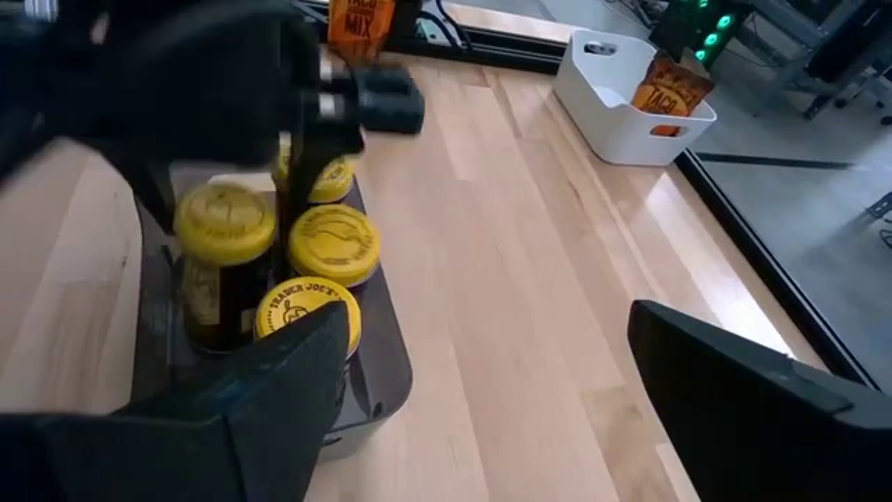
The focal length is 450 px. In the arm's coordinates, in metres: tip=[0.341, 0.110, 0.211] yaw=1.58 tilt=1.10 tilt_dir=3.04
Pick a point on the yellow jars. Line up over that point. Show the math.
Yellow jars: at (332, 241)
Spot straight below the gripper: below the image
Error right in the image ≈ -0.052 m
Error up in the image ≈ 0.107 m
Image right, in the arm's axes = (cos(yaw), sin(yaw)) = (cos(1.58), sin(1.58)) = (-0.009, 1.000)
Image up, in the arm's axes = (-sin(yaw), cos(yaw)) = (-1.000, -0.009)
Move = error right × image right + error up × image up = -0.052 × (-0.009, 1.000) + 0.107 × (-1.000, -0.009) = (-0.107, -0.053) m
Goal = tip + move = (0.341, 0.110) + (-0.107, -0.053) = (0.234, 0.057) m
Distance to move = √((-0.107)² + (-0.053)²) = 0.119 m
Lined up already (within 0.02 m)? 0.119 ≥ 0.02, so no
